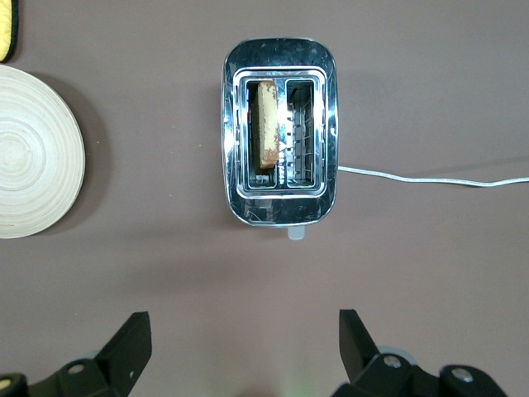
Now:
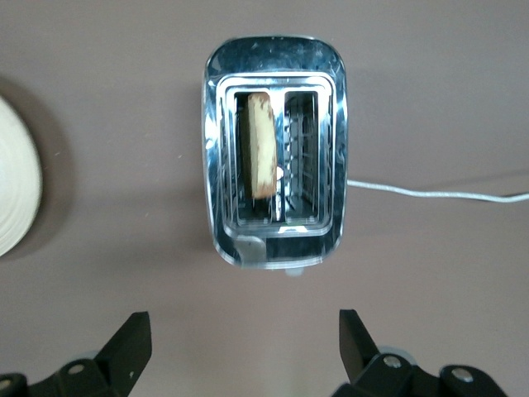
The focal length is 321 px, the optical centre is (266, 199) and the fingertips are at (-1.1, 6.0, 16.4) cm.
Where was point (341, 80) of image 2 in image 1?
[332, 71]
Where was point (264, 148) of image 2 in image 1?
[269, 121]
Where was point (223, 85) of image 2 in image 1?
[238, 76]
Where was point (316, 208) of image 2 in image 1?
[313, 179]
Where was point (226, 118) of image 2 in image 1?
[240, 103]
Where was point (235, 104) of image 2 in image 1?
[248, 93]
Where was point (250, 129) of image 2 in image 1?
[259, 109]
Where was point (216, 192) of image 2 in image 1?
[230, 161]
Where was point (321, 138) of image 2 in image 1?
[317, 119]
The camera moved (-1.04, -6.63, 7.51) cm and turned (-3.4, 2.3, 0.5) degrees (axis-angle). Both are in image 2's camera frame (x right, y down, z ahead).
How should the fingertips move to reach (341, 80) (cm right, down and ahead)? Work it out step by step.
In image 1: (332, 71)
Lens distortion: small
With the camera's turn undone = (332, 71) rotated by (3.4, -2.3, -0.5) degrees = (319, 49)
Shift in y = 49 - 80 = -31 px
Pixels from centre = 49 - 199 = -150 px
Depth = (focal length * move down - pixels from centre * move ahead) / shift = (321 * (-6.63) - (-150) * 7.51) / (-31) = (-2128.23 - (-1126.5)) / (-31) = -1001.73 / (-31) = 32.3 cm
Right of the camera = (x - centre x) * depth / focal length = (341 - 266) * 32.3 / 321 = 7.5 cm
Down from the camera = (y - centre y) * depth / focal length = (80 - 199) * 32.3 / 321 = -12.0 cm
From the fingertips = (right, down, depth) - fingertips = (7.5, -12.0, 32.3) - (-1.1, 6.0, 16.4) = (8.6, -18.0, 15.9) cm
Between the fingers? no
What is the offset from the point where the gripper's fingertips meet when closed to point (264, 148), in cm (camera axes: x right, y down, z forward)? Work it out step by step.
In image 1: (269, 121)
Lens distortion: small
With the camera's turn undone = (269, 121) rotated by (3.4, -2.3, -0.5) degrees = (255, 100)
Shift in y = 100 - 148 = -48 px
Pixels from centre = 100 - 199 = -99 px
Depth = (focal length * move down - pixels from centre * move ahead) / shift = (321 * (-6.63) - (-99) * 7.51) / (-48) = (-2128.23 - (-743.49)) / (-48) = -1384.74 / (-48) = 28.8 cm
Right of the camera = (x - centre x) * depth / focal length = (264 - 266) * 28.8 / 321 = -0.2 cm
Down from the camera = (y - centre y) * depth / focal length = (148 - 199) * 28.8 / 321 = -4.6 cm
From the fingertips = (right, down, depth) - fingertips = (-0.2, -4.6, 28.8) - (-1.1, 6.0, 16.4) = (0.9, -10.6, 12.4) cm
Between the fingers? no
